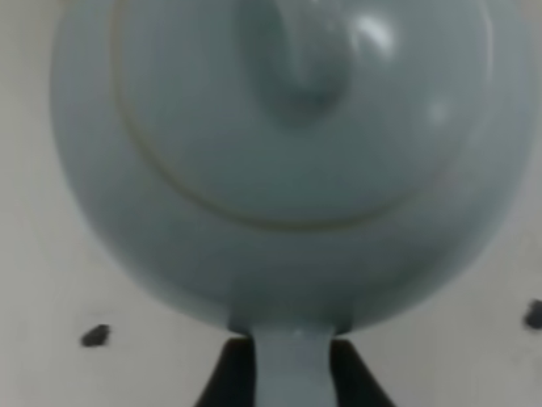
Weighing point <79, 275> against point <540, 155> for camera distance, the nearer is point <540, 155>.
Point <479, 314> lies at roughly 26.0 cm from the camera.
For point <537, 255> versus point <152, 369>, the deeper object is point <152, 369>.
